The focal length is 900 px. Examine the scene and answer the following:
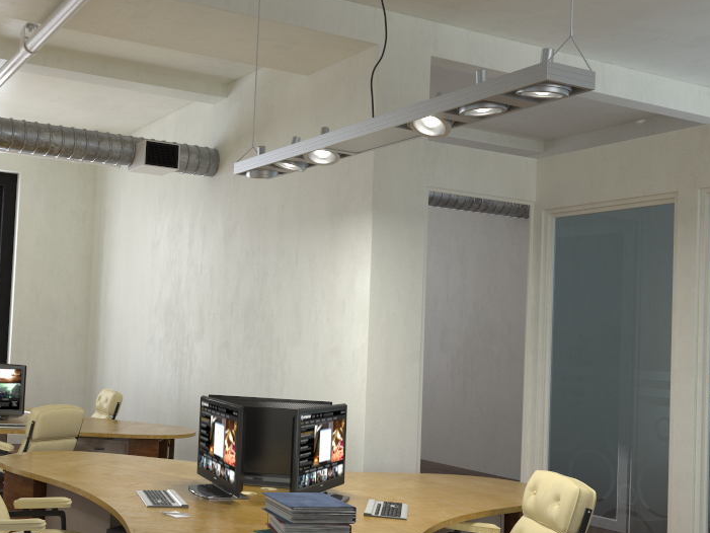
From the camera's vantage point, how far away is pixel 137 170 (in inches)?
368

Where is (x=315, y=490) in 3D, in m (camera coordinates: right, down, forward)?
(-0.23, 1.30, 5.24)

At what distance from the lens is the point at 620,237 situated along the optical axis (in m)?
7.90

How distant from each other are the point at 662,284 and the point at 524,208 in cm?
499

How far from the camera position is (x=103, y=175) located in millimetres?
12909

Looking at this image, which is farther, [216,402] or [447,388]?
[447,388]

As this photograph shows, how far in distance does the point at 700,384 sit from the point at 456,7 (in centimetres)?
345

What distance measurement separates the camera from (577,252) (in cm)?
823

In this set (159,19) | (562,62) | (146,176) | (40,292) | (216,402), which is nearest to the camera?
(216,402)

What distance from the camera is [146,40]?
741cm

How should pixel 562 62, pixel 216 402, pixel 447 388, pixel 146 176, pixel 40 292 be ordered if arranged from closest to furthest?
pixel 216 402 → pixel 562 62 → pixel 146 176 → pixel 40 292 → pixel 447 388

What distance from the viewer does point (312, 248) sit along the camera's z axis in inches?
322

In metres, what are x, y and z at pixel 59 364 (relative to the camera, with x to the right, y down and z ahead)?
(-4.33, 1.44, 12.71)

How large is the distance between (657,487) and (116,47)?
605cm

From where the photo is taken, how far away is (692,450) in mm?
7131

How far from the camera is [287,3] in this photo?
7.11 m

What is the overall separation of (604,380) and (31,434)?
476cm

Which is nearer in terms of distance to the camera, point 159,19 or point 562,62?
point 159,19

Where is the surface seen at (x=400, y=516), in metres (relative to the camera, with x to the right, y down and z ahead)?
(0.24, 1.36, 4.99)

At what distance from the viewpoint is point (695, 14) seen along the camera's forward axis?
312 inches

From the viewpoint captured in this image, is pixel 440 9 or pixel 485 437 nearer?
pixel 440 9

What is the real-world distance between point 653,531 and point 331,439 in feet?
10.6

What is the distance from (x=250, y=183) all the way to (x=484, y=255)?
195 inches
